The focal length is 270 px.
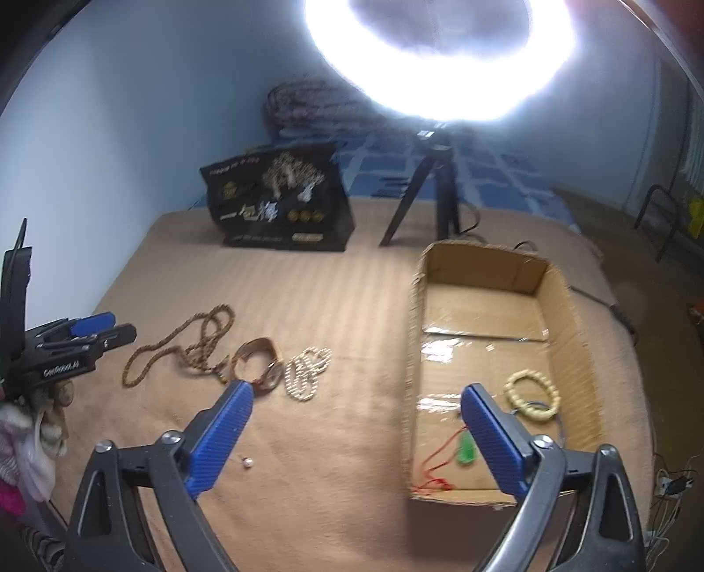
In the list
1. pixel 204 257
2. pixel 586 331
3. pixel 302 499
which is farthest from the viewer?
pixel 204 257

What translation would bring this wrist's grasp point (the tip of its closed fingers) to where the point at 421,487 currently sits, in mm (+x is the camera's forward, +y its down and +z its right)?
(55, 115, 55)

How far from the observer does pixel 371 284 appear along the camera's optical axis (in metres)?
0.351

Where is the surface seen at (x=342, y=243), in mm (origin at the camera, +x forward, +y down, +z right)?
(390, -91, -17)

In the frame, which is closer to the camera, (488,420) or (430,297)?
(488,420)

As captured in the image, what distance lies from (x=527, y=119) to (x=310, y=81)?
46.42 inches

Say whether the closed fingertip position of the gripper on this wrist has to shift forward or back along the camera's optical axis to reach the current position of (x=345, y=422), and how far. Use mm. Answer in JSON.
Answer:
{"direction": "forward", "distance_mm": 108}

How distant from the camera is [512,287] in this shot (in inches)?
12.13

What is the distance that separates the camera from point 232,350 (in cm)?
30.1

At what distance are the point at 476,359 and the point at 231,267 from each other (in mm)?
376

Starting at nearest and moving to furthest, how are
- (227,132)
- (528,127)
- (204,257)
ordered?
(204,257), (227,132), (528,127)

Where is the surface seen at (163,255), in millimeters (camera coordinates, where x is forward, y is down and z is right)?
(454, -104, -400)

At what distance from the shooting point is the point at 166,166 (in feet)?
1.707

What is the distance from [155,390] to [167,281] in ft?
0.720

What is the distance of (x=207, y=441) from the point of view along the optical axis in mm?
67

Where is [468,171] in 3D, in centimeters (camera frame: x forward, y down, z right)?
(60.2, -35.1, 29.8)

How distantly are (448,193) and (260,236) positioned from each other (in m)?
0.298

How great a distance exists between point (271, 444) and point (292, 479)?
4.1cm

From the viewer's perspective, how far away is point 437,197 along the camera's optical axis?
28.9 cm

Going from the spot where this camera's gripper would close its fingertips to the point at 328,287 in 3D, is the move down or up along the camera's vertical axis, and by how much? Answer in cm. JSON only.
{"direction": "up", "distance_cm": 6.1}

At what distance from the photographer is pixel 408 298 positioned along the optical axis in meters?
0.329

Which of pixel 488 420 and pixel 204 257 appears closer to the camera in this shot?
pixel 488 420

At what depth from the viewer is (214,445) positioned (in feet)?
0.229

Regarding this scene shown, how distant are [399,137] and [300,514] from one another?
102.2 cm

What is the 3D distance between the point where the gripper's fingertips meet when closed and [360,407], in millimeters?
132

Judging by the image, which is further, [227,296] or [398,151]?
[398,151]

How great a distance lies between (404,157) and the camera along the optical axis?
2.234ft
